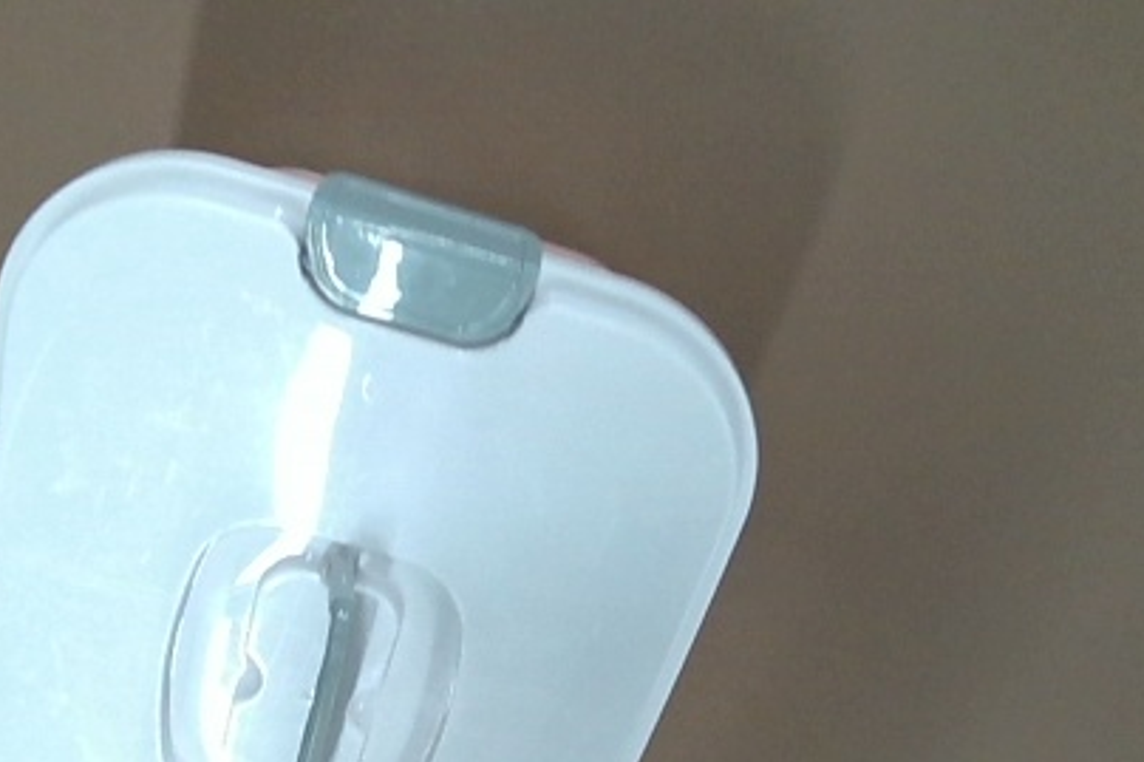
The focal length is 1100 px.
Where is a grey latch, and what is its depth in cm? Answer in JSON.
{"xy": [417, 264], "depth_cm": 30.5}
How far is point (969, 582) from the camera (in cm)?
52.3
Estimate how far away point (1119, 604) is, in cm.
52.5
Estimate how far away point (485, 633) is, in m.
0.368
